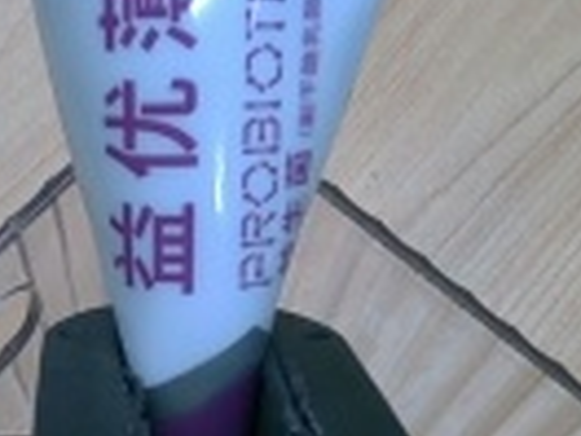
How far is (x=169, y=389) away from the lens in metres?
0.09

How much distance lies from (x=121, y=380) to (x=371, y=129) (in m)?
0.18

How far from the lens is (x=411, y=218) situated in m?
0.25

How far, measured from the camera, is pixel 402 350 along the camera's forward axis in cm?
22.8

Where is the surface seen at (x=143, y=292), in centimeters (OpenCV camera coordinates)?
(-1.3, 0.7, 8.4)

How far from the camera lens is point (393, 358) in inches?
8.93

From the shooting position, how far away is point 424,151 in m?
0.26

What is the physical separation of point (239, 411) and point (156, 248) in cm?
1.9

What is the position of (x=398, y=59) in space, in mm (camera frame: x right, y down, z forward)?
(27, -42, 274)

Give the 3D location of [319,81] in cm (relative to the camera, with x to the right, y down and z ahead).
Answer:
(0.2, -1.1, 8.2)

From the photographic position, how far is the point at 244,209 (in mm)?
82

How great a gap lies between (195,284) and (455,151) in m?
0.18

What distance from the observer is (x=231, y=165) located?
8.0cm

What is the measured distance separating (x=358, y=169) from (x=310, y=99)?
0.17m

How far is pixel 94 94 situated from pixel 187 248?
0.049 ft

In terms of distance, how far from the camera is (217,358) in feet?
0.29

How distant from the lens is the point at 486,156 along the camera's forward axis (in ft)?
0.85
